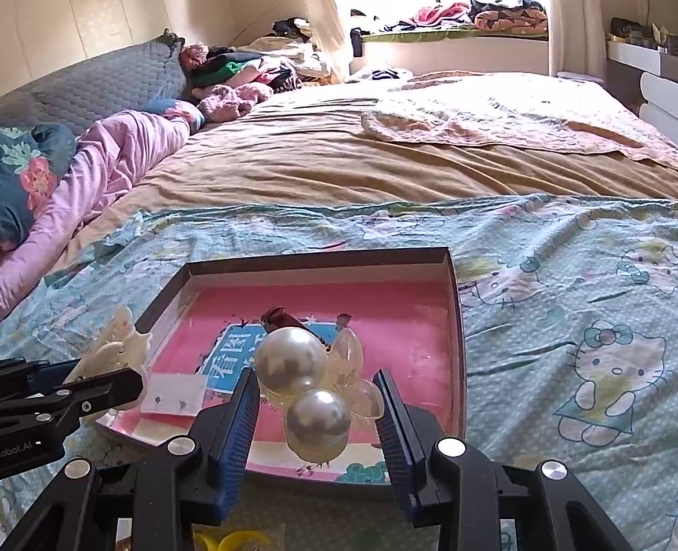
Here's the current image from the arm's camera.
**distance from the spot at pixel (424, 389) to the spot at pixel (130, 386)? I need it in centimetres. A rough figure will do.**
Around 20 centimeters.

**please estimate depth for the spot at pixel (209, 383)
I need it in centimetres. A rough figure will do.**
Estimated at 29 centimeters.

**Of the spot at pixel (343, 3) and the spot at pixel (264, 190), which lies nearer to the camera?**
That would be the spot at pixel (264, 190).

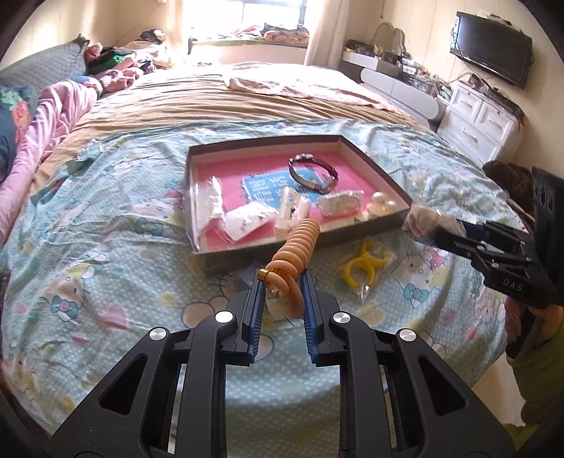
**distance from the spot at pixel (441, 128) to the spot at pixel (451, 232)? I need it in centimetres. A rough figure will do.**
Around 162 centimeters.

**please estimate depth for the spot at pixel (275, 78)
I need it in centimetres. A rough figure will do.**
Estimated at 91 centimeters.

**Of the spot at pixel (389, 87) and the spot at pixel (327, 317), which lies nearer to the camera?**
That would be the spot at pixel (327, 317).

